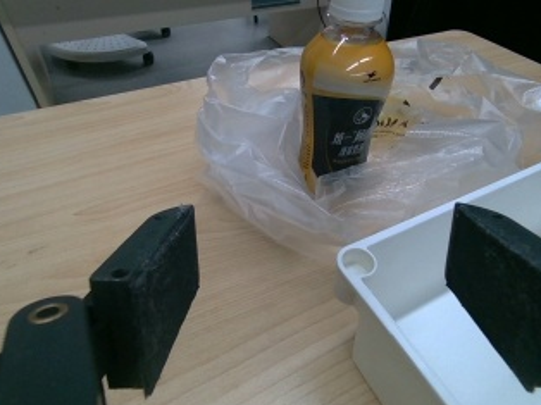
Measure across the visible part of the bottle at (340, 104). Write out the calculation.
True span ≈ 5.0 cm
Endpoints: (304, 104), (383, 104)
Span in pixels = 383 − 304 = 79 px
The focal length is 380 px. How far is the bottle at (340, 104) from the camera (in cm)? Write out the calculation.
Distance from the camera = focal length × true span / span in pixels = 380 × 5.0 / 79 = 24.1 cm
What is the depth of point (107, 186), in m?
0.321
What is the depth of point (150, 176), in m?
0.333
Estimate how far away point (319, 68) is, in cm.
22.0
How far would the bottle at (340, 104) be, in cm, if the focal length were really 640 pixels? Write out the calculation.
Distance from the camera = focal length × true span / span in pixels = 640 × 5.0 / 79 = 40.5 cm
